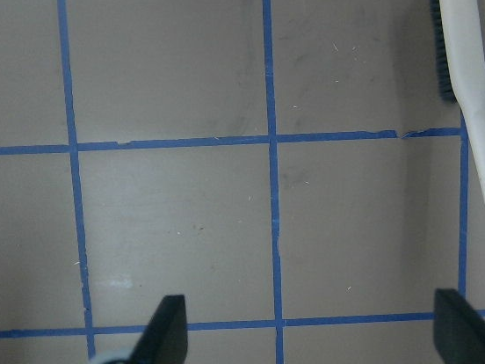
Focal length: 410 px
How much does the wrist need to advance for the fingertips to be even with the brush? The forward distance from the fingertips along the gripper's pointing direction to the brush is 30.1 centimetres.
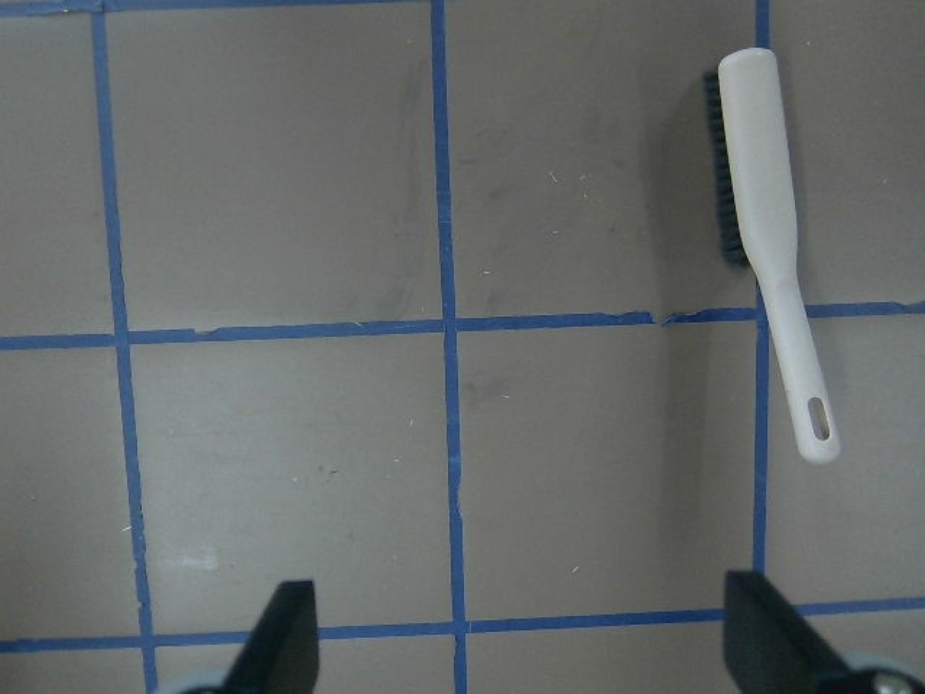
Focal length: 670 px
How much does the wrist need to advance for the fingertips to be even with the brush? The forward distance from the fingertips along the gripper's pointing direction to the brush is 30.5 centimetres.
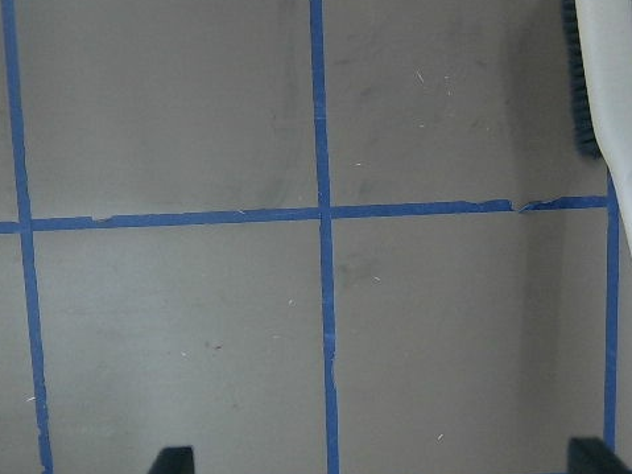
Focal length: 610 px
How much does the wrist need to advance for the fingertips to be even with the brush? The forward distance from the fingertips along the gripper's pointing direction to the brush is 30.1 centimetres.
